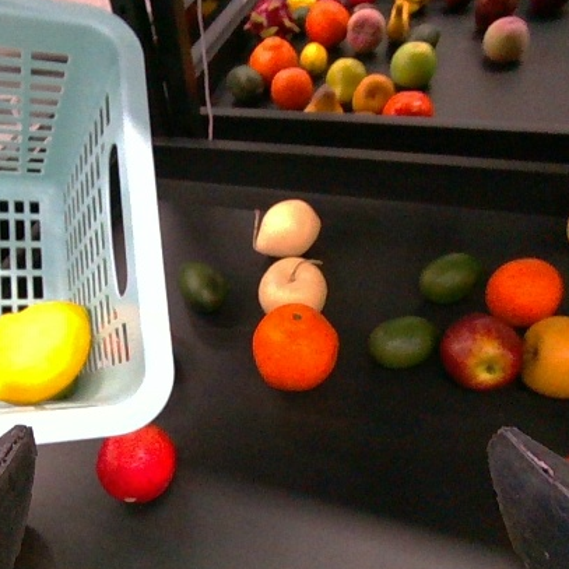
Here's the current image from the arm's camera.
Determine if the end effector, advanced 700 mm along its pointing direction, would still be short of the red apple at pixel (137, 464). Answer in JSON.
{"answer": false}
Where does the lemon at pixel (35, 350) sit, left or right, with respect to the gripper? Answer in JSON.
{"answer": "left"}
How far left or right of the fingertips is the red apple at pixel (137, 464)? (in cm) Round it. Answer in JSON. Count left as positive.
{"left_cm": 8}
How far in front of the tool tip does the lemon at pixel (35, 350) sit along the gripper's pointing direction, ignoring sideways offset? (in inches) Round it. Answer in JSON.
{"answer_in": 11}
